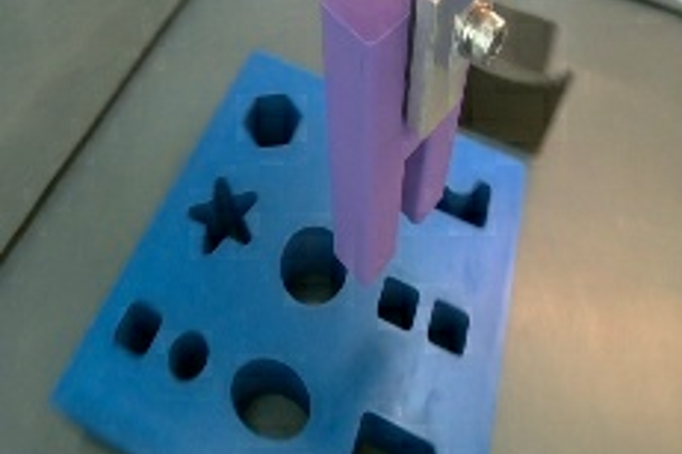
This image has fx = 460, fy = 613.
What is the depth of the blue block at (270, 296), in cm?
27.1
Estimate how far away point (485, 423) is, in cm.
25.7
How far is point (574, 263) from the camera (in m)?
0.37
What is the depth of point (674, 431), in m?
0.31
